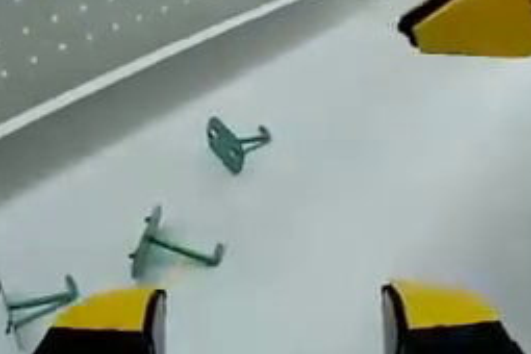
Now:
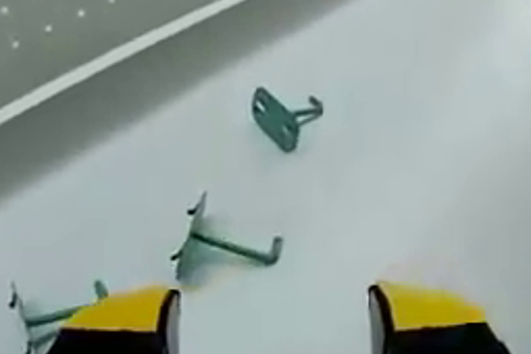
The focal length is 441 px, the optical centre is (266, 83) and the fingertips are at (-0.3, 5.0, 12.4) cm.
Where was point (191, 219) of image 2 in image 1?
[146, 225]
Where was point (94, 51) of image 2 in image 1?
[72, 82]
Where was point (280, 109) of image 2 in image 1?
[229, 136]
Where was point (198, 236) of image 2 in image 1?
[154, 240]
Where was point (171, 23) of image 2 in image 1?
[141, 59]
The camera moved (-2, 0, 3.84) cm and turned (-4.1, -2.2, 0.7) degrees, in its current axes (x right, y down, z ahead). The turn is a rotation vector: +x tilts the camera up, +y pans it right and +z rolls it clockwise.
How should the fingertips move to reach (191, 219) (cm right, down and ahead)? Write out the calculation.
Same point in image 1: (146, 225)
Lens distortion: too large to triangulate
Depth by eye: about 19.3 cm
Right of the camera: about -3.4 cm
Down from the camera: about 6.2 cm
From the fingertips = (right, down, depth) - fingertips = (-3.4, 6.2, 19.3) - (-0.3, 5.0, 12.4) = (-3.1, 1.2, 6.9) cm
Is that point where the fingertips would close? no
